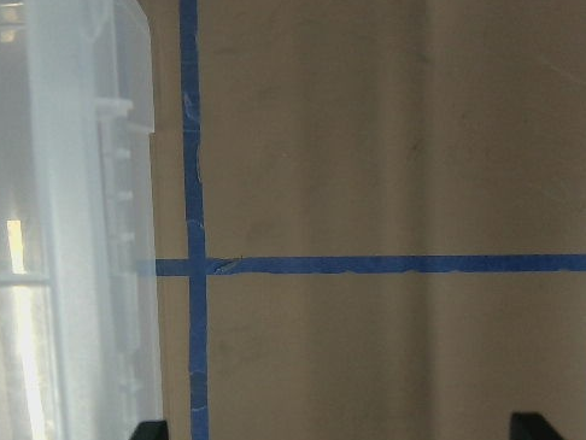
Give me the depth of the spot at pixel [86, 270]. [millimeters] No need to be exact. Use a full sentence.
The distance from the camera to the spot at pixel [86, 270] is 217 mm.
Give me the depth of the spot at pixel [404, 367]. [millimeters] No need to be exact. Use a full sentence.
The distance from the camera to the spot at pixel [404, 367] is 326 mm.
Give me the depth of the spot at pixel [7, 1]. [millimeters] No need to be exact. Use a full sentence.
The distance from the camera to the spot at pixel [7, 1] is 304 mm.
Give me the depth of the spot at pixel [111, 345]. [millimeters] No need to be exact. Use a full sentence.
The distance from the camera to the spot at pixel [111, 345] is 229 mm.
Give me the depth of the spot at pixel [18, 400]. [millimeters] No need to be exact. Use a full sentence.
The distance from the camera to the spot at pixel [18, 400] is 324 mm.
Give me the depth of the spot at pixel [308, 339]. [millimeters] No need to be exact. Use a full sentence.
The distance from the camera to the spot at pixel [308, 339] is 324 mm.
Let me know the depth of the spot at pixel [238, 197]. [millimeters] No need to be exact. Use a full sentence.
In camera coordinates, the spot at pixel [238, 197] has a depth of 317 mm.
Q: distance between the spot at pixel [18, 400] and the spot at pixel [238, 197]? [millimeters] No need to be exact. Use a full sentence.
A string stretched from the spot at pixel [18, 400] to the spot at pixel [238, 197] would measure 174 mm.
